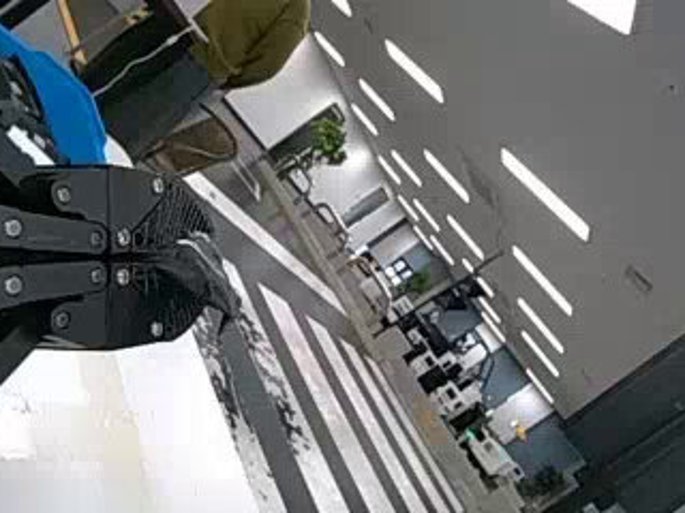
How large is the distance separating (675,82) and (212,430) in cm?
272.5

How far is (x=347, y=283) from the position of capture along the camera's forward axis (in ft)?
24.248

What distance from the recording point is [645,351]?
185.59 inches

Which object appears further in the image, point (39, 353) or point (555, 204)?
point (555, 204)

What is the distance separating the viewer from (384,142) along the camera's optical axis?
698.9 centimetres

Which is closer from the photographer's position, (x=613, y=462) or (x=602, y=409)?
(x=613, y=462)

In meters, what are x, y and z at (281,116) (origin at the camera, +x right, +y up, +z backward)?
(-0.874, 2.027, -6.731)

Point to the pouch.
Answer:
(219, 281)

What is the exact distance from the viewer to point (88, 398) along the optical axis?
0.408 metres

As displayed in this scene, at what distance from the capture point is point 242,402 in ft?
7.907

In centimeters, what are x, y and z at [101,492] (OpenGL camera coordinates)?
(-18.1, -17.9, -35.6)

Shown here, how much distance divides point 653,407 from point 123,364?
1.462 metres

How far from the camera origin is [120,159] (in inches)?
33.32

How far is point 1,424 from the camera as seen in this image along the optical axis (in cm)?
32.4

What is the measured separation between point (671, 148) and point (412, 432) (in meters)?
4.542

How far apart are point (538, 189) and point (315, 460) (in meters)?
3.262

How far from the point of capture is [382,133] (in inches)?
275.07

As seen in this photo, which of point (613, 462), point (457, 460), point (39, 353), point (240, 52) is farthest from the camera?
point (457, 460)
